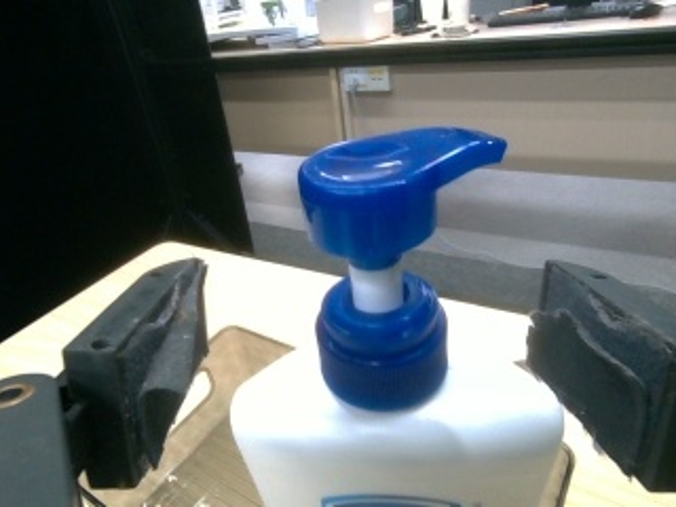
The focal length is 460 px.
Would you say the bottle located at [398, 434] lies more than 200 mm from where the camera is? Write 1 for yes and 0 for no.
0
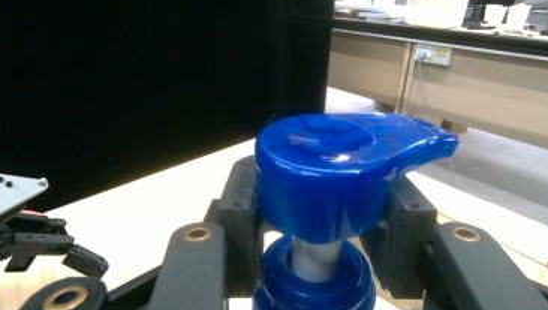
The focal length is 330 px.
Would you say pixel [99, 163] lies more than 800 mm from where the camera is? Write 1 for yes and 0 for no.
1
